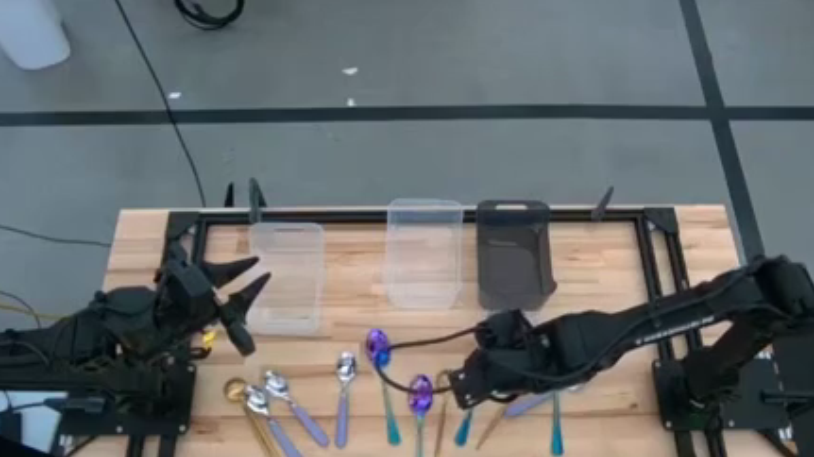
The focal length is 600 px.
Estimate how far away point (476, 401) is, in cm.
83.0
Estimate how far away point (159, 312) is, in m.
0.786
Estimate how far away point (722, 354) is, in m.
0.842
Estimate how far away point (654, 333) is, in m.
0.671
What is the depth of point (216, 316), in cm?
81.8
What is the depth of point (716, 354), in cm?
85.8
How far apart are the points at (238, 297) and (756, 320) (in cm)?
63.6
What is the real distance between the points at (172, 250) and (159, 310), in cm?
8.7
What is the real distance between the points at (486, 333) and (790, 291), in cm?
35.8
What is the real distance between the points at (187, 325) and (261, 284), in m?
0.113
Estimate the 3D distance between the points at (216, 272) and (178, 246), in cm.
6.1
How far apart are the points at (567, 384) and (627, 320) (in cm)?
10.1
